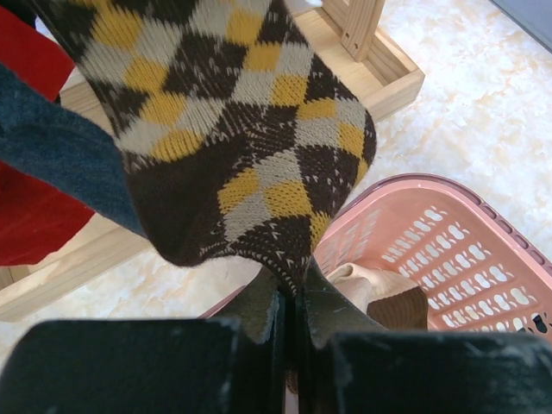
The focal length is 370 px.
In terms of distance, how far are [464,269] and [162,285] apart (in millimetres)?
316

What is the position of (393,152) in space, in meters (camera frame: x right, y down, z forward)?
(0.157, -0.073, 0.489)

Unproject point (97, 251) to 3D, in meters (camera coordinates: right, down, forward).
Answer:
(-0.186, 0.046, 0.395)

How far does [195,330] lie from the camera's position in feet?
0.109

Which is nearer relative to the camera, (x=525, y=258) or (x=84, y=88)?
(x=525, y=258)

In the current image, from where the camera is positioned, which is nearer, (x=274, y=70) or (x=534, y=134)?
(x=274, y=70)

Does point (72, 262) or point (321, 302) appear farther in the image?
point (72, 262)

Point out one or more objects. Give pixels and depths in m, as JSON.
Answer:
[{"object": "basket", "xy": [524, 250], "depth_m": 0.255}, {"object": "argyle sock", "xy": [248, 129], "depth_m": 0.111}]

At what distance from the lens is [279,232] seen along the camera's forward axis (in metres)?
0.107

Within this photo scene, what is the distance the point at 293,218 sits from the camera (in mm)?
108

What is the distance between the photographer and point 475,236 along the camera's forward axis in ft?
0.920

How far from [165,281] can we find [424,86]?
1.448ft

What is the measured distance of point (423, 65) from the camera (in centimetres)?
54.4

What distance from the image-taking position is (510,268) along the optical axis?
26.9cm

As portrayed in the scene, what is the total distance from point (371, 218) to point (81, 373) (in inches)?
11.49

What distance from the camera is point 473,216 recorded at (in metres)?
0.269

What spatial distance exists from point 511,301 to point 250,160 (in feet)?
0.904

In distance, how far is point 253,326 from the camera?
2.88 inches
